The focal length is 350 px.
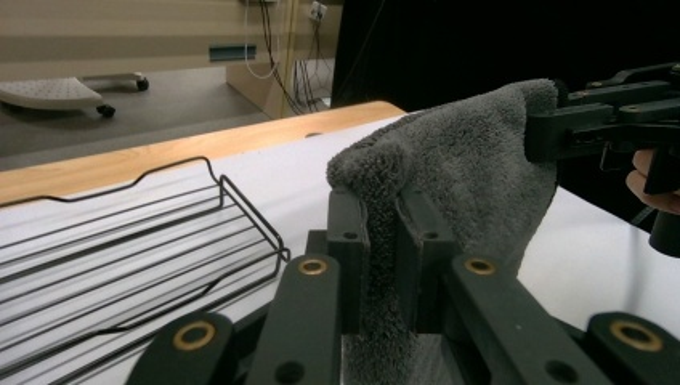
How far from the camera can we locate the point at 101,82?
1.85 metres

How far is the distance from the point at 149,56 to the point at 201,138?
3.363ft

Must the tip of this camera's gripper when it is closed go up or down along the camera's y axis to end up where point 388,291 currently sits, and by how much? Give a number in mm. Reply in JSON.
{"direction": "down", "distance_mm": 21}

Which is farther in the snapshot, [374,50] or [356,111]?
[374,50]

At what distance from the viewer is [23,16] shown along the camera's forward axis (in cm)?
102.0

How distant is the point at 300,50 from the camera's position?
66.10 inches

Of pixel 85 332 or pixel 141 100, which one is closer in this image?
pixel 85 332

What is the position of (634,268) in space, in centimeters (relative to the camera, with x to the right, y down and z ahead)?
(35.8, 9.3, 42.1)

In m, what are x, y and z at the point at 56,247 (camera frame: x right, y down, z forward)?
(-0.245, 0.048, 0.298)

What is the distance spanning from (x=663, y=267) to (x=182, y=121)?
1.78m

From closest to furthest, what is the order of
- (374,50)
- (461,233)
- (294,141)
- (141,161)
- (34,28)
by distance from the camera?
(461,233) → (141,161) → (294,141) → (34,28) → (374,50)

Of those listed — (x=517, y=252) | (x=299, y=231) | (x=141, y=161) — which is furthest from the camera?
(x=141, y=161)

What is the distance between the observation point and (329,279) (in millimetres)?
66

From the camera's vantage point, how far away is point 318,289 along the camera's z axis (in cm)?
6.3

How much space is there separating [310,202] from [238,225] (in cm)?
9.0

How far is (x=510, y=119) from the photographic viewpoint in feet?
0.54

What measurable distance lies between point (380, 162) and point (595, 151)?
136 millimetres

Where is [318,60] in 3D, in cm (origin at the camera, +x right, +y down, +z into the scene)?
(-11.3, -67.5, 177.0)

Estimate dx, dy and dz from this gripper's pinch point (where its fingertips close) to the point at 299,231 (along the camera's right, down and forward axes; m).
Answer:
(-0.054, 0.034, 0.257)

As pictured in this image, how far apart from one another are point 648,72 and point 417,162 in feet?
0.60

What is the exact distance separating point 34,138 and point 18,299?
1.51 m

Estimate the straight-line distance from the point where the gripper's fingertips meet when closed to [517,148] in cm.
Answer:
9.8

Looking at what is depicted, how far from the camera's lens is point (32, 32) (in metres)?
1.05

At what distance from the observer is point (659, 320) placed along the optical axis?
36.1 cm

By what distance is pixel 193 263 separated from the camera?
0.31 m

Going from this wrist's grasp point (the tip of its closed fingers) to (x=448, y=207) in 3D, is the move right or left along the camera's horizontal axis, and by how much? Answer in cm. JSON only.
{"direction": "right", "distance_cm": 3.2}

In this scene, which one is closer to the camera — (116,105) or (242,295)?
(242,295)
